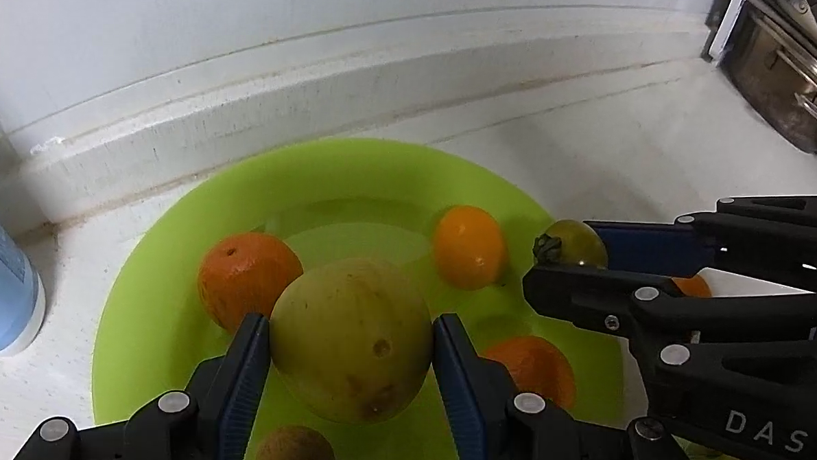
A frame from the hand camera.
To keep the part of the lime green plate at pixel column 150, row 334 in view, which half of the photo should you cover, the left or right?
Right
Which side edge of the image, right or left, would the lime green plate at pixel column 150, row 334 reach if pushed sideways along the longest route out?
Right
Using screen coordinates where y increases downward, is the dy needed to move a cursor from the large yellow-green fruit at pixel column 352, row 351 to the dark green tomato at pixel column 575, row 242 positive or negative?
Negative
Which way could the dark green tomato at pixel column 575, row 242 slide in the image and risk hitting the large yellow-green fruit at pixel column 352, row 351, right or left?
Left
